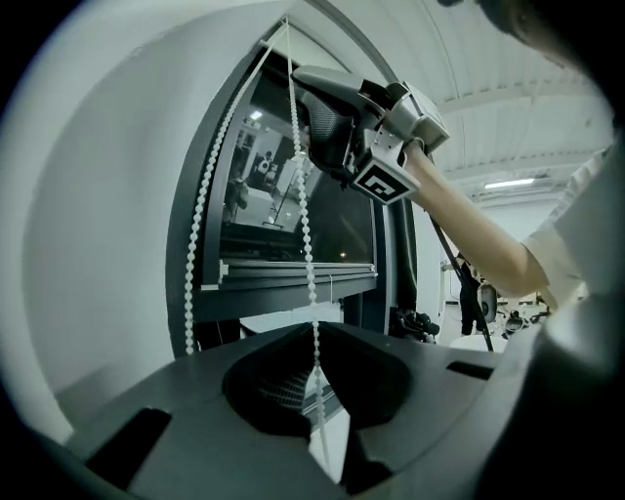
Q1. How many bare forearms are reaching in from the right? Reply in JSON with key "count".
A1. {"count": 1}

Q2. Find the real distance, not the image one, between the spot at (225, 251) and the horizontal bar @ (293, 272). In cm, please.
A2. Roughly 16.8 cm in a straight line.

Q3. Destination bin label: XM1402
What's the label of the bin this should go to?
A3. The destination bin label is XM1402.

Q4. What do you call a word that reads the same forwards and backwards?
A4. A palindrome

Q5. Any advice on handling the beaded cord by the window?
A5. Pull it gently and straight down, without yanking, so the beads don't snap or jam.

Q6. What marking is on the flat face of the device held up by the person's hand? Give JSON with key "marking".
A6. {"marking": "black and white square fiducial-style marker"}

